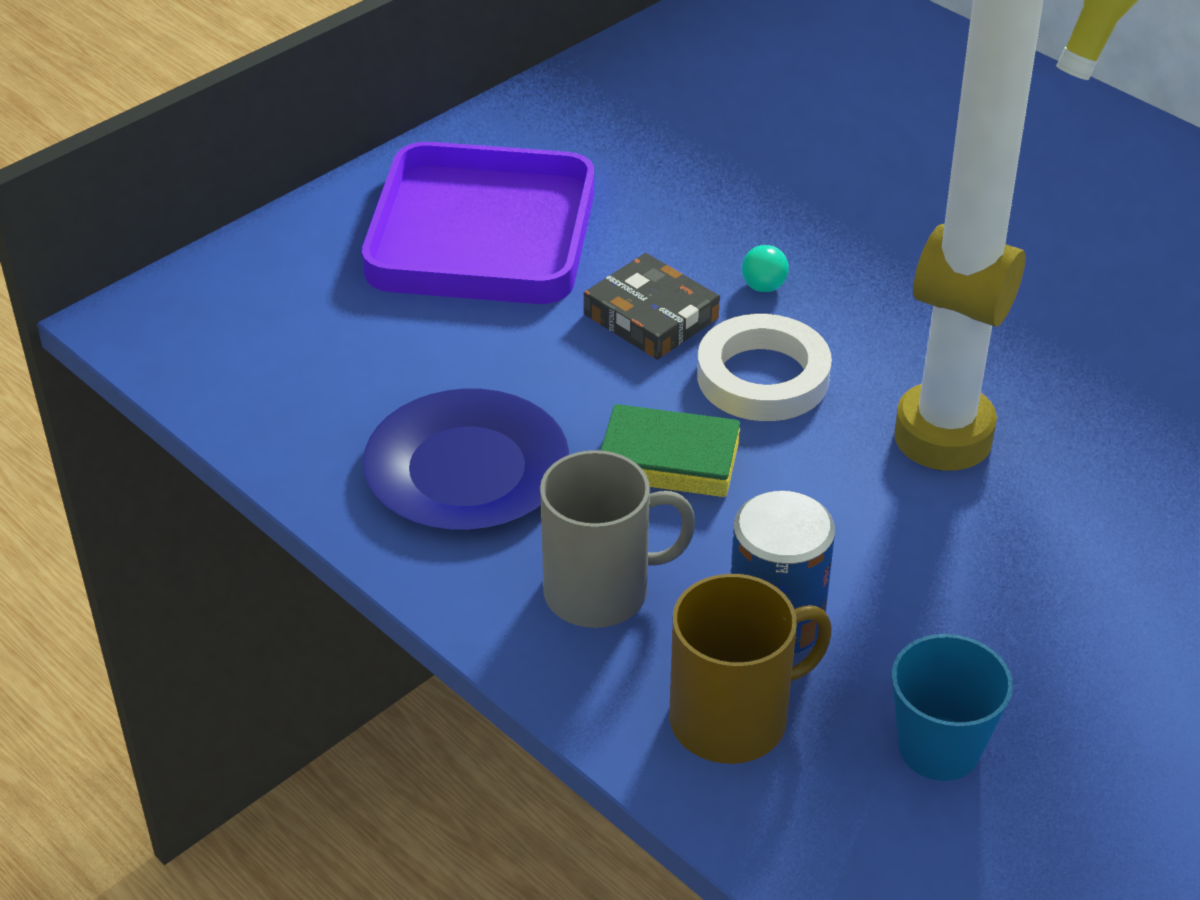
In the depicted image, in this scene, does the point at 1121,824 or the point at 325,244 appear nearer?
the point at 1121,824

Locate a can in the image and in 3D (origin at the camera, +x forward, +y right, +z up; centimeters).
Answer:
(787, 551), at (142.6, 13.5, -7.3)

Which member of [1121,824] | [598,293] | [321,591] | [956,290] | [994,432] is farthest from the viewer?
[321,591]

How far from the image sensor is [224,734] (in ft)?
7.55

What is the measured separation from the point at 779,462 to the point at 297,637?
0.85 meters

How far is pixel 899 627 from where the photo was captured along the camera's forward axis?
59.85 inches

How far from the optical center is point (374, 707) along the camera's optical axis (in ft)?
8.20

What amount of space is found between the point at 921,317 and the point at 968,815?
55.2 cm

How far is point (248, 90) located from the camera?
183.1 cm

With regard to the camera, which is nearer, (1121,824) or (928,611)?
(1121,824)

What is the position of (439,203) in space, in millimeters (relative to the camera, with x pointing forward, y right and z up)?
(1917, -155, 238)

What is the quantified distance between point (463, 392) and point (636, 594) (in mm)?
282

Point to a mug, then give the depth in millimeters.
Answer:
(601, 555), 1466 millimeters

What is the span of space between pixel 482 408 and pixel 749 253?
29.9 cm

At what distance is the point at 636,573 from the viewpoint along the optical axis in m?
1.50

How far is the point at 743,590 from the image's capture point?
4.660 ft

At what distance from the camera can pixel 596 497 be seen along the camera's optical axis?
153.4cm

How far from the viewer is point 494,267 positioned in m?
1.84

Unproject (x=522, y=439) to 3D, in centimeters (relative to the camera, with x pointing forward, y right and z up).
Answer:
(166.6, -6.5, 0.9)
